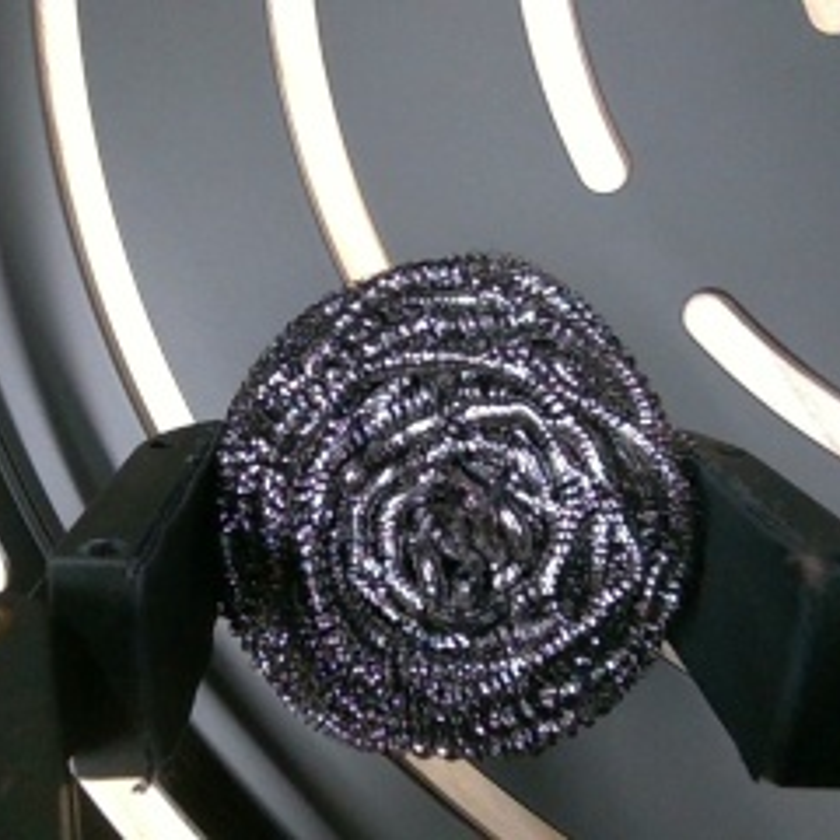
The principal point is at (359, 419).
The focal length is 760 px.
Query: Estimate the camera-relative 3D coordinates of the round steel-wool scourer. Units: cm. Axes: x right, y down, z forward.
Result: (0.9, 0.8, 7.1)
